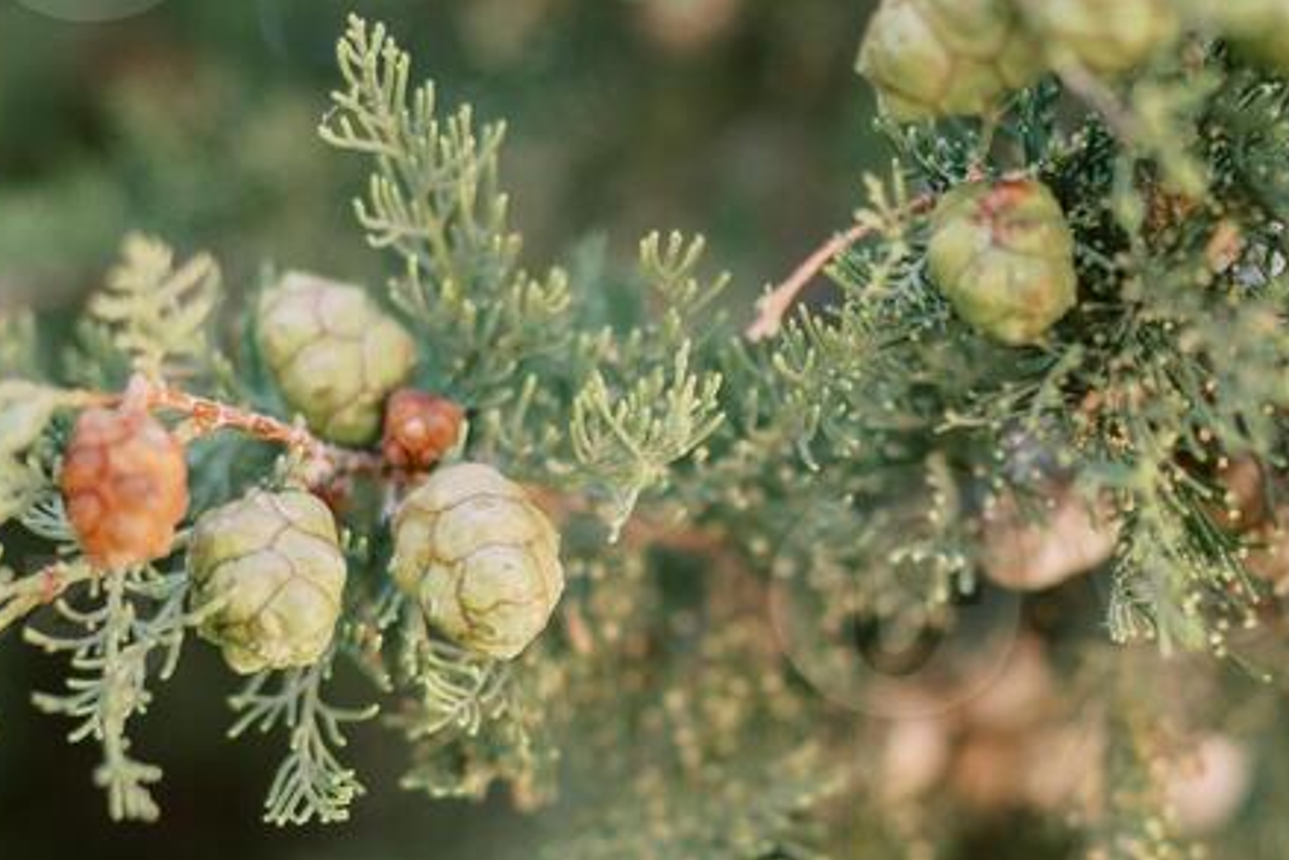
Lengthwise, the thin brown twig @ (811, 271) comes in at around 3 cm.
